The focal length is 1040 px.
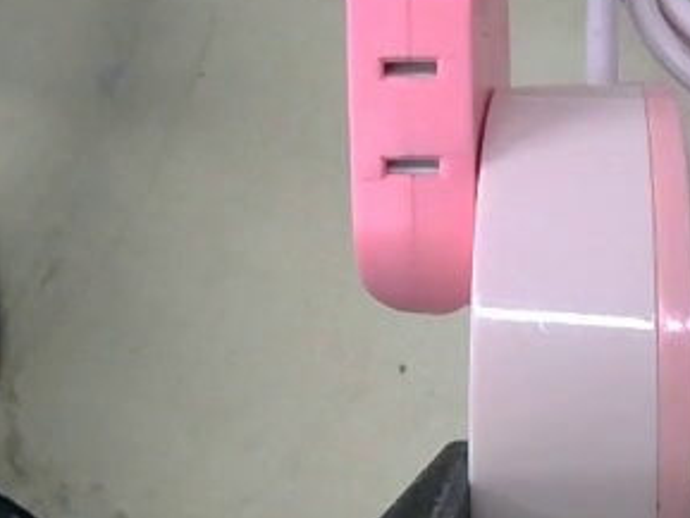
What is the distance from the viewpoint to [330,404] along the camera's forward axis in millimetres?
375

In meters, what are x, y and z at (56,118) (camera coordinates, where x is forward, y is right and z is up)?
(0.504, -0.123, 0.062)

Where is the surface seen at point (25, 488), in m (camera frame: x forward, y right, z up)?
(0.468, -0.126, -0.094)

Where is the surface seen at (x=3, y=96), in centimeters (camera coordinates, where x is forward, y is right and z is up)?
(53.3, -15.2, 7.5)

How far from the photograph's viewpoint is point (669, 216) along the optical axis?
0.121 meters

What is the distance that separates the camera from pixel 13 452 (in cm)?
47.7

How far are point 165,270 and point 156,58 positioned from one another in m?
0.095

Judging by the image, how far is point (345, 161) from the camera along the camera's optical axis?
0.392 metres

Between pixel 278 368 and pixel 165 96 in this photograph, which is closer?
pixel 278 368

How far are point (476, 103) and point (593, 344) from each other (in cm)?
3.3

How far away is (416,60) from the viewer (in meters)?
0.127

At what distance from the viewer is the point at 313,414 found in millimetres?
378

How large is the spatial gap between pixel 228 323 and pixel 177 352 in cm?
2.7

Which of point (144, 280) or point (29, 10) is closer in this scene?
point (144, 280)

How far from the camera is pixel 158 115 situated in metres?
0.462

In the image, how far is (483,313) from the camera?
12.1 centimetres

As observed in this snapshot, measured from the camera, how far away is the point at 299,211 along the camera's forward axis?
0.401 m

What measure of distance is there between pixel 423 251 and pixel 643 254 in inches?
1.12

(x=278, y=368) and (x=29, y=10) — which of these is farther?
(x=29, y=10)

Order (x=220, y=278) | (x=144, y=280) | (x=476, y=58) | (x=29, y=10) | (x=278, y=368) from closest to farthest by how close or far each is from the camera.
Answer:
(x=476, y=58) → (x=278, y=368) → (x=220, y=278) → (x=144, y=280) → (x=29, y=10)

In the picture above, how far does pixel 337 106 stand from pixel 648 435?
29.7 cm

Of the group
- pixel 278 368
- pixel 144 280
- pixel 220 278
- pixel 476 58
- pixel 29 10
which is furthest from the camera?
pixel 29 10

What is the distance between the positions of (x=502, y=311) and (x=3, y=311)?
41.4 centimetres
